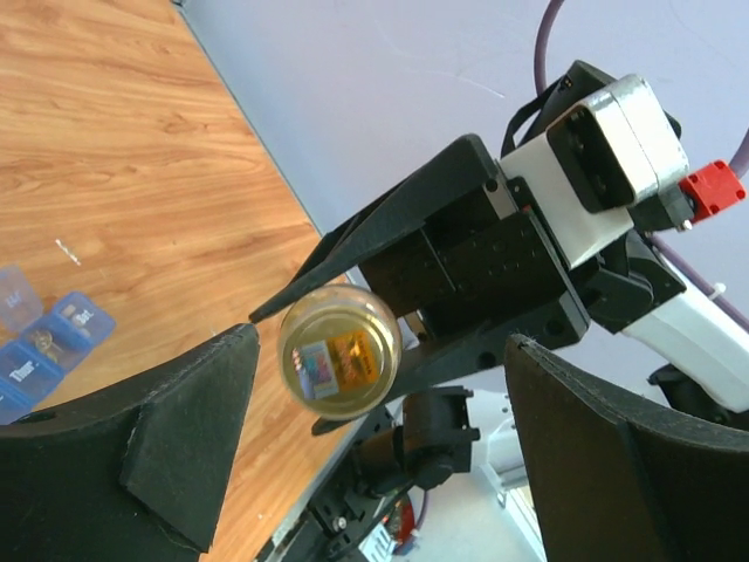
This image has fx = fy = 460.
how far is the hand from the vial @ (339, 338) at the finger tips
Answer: approx 0.013 meters
